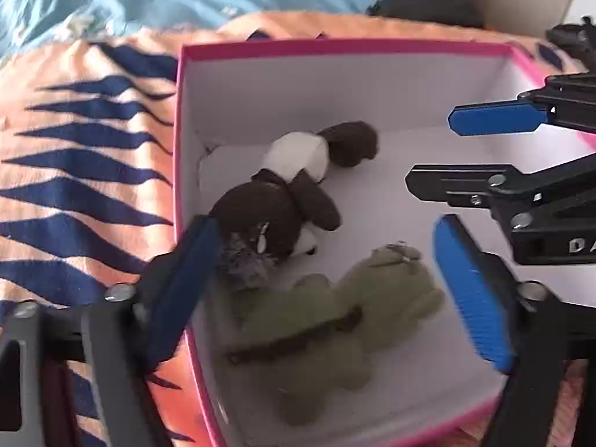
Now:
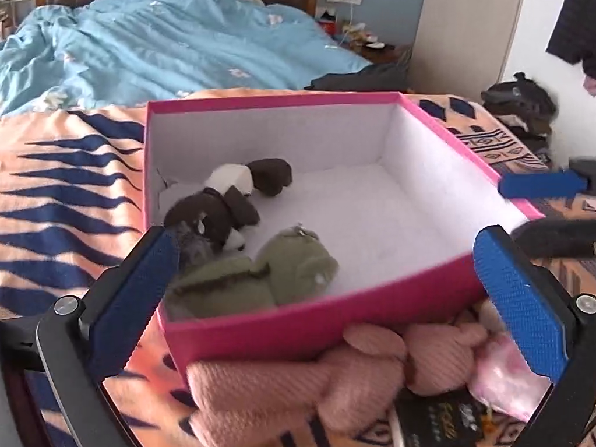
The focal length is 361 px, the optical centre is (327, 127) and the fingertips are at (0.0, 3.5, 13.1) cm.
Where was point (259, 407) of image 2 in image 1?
out of view
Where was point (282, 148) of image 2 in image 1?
[361, 101]
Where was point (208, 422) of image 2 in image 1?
out of view
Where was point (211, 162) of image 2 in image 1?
[269, 119]
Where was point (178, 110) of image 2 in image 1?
[224, 56]
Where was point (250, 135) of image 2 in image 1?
[325, 85]
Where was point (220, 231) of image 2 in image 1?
[287, 241]
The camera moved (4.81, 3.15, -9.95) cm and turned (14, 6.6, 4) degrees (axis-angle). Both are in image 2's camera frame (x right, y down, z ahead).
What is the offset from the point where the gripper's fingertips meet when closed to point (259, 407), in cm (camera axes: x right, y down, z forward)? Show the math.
Match in image 1: out of view, so can't triangulate
Depth by eye: about 15.1 cm
Right of the camera: about -3.7 cm
Down from the camera: about 15.4 cm
Offset = (right, down, depth) - fingertips = (-3.7, 15.4, 15.1) - (0.0, 3.5, 13.1) = (-3.7, 11.9, 2.0) cm
Between the fingers? no
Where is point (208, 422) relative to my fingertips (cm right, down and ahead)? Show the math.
Match in image 1: out of view, so can't triangulate
Depth by eye: about 14.3 cm
Right of the camera: about -6.7 cm
Down from the camera: about 16.5 cm
Offset = (right, down, depth) - fingertips = (-6.7, 16.5, 14.3) - (0.0, 3.5, 13.1) = (-6.7, 13.0, 1.2) cm
Between the fingers? no
